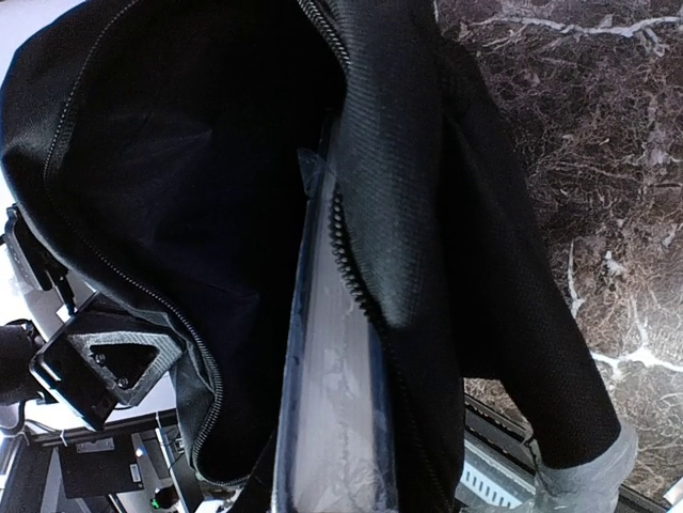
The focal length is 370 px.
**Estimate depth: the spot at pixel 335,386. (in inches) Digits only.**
3.0

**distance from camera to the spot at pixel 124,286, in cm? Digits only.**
12.4

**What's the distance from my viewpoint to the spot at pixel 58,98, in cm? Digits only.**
8.0

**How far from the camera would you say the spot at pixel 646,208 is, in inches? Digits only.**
6.8

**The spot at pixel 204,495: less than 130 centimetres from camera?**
yes

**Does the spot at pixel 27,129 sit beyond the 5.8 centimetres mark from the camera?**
yes

